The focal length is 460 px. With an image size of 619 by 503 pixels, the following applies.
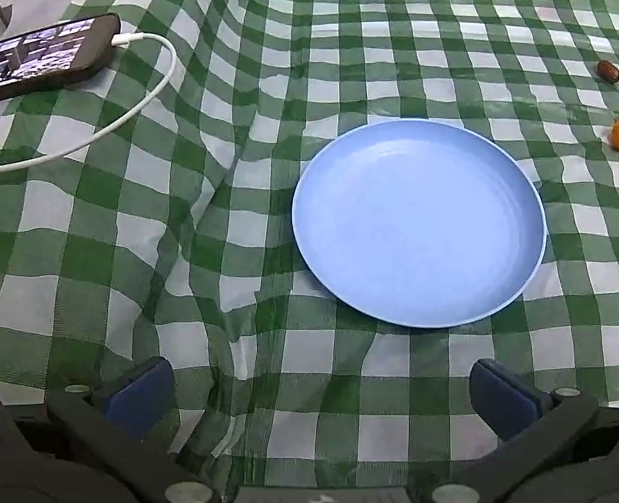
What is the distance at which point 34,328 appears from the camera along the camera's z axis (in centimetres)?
19.0

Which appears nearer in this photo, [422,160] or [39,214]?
[39,214]

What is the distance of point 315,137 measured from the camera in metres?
0.423

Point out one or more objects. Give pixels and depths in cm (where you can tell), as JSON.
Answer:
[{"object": "phone", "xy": [27, 65], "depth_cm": 26.6}, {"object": "white cable", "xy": [52, 157]}]

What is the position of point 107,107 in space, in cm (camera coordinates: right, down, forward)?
(-14.1, -10.0, 28.3)

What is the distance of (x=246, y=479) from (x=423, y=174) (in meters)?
0.281

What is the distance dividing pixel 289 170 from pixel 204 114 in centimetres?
9.2

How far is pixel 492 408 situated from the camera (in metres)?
0.119

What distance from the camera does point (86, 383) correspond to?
19.2cm

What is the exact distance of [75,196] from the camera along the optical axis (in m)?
0.241

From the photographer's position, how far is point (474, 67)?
46.4 cm

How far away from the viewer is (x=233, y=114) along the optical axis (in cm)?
40.9

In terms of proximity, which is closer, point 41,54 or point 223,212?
point 41,54

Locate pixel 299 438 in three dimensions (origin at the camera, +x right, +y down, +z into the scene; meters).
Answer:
(-0.007, 0.117, 0.269)

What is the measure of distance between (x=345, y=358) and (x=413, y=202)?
0.150 metres

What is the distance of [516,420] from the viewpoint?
0.104 meters

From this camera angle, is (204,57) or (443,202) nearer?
(443,202)

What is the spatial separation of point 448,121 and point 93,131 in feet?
1.075
